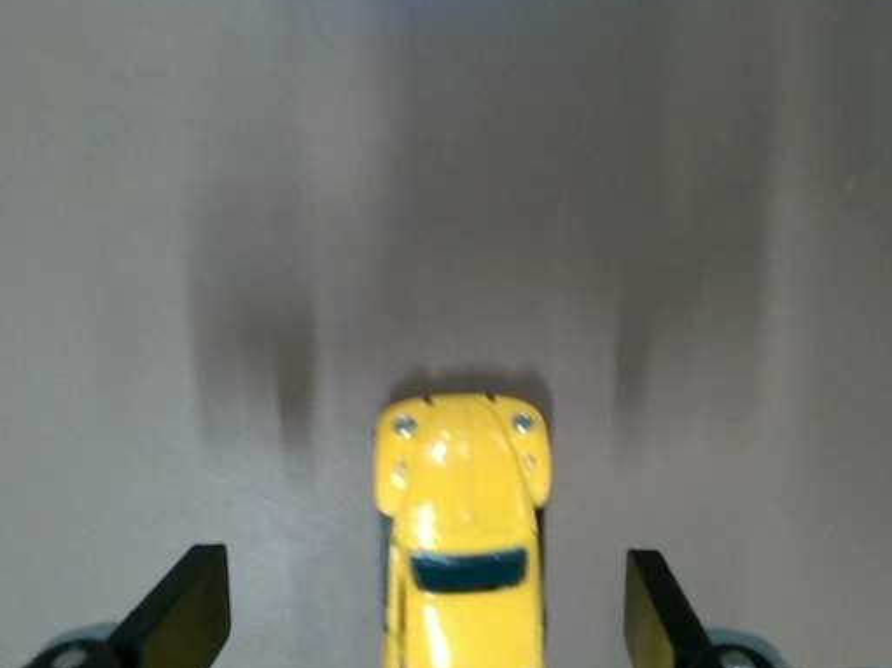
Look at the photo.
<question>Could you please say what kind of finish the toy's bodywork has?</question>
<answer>It has a smooth, glossy finish with bright reflections.</answer>
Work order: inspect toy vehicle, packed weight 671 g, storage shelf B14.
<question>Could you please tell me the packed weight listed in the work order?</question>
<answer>671 g</answer>
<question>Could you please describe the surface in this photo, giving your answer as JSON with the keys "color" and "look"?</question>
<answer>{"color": "gray", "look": "plain and flat, with soft shadows"}</answer>
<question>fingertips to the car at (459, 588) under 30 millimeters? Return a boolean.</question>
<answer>true</answer>
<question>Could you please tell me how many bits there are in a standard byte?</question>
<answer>Eight bits</answer>
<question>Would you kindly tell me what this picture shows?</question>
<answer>A shiny yellow toy car, seen from above, sits between the two dark fingers of a gripper on a plain gray surface.</answer>
